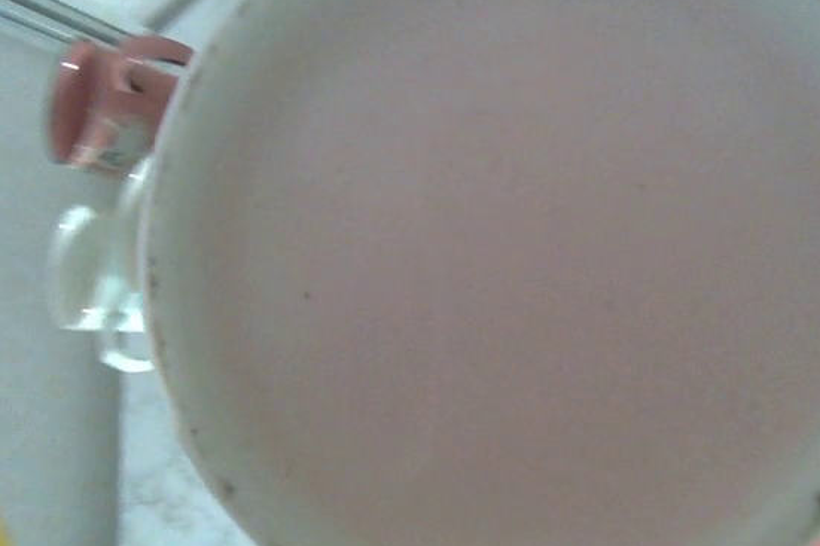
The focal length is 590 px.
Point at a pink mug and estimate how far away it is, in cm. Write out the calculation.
Pixel: (110, 94)
Endpoints: (77, 167), (134, 37)
Size in pixels = √((134 − 77)² + (167 − 37)²) = 142 px
Real size ≈ 9.3 cm
Depth = focal length × real size / size in pixels = 590 × 9.3 / 142 = 38.6 cm
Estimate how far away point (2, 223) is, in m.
0.56
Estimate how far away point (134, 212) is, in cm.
35.9
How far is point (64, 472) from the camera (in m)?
0.58
